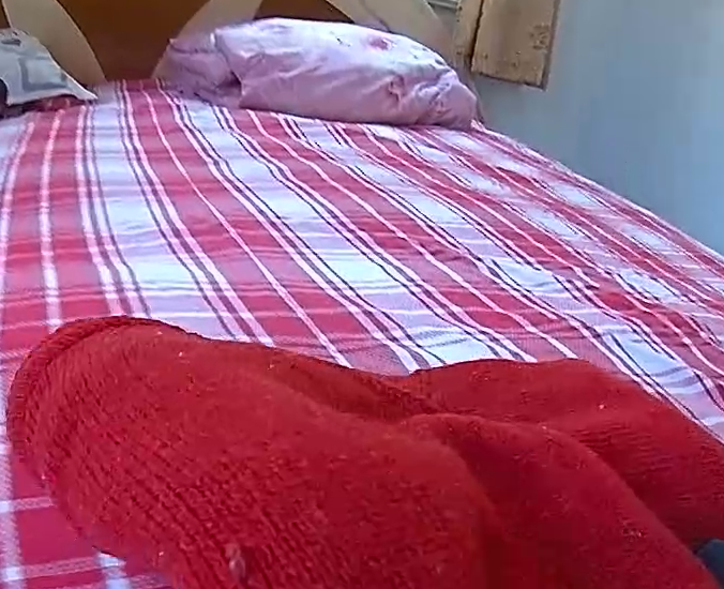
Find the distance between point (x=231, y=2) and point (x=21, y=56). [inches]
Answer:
Approx. 23.9 in.
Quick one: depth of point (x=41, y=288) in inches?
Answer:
Approx. 17.3 in.
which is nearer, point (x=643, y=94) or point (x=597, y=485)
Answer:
Point (x=597, y=485).
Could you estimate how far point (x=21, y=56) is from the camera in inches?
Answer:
Approx. 42.5 in.
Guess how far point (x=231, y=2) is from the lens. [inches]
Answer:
Approx. 60.2 in.
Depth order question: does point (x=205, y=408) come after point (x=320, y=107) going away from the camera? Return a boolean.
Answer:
False
